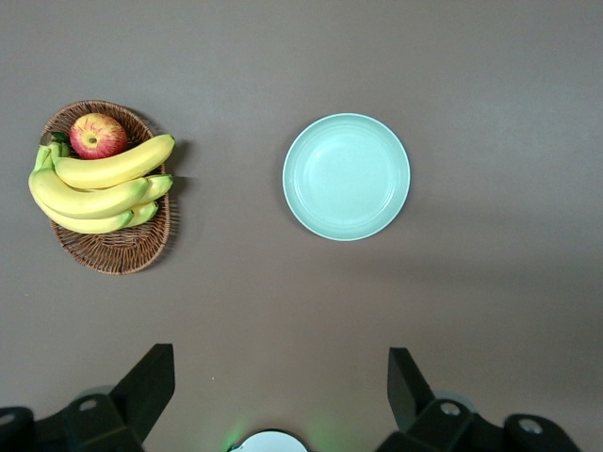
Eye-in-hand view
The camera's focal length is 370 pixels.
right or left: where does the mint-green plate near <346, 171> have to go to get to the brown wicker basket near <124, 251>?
left
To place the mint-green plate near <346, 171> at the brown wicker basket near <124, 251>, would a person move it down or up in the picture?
down
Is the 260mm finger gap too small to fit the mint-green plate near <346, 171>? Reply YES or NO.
NO
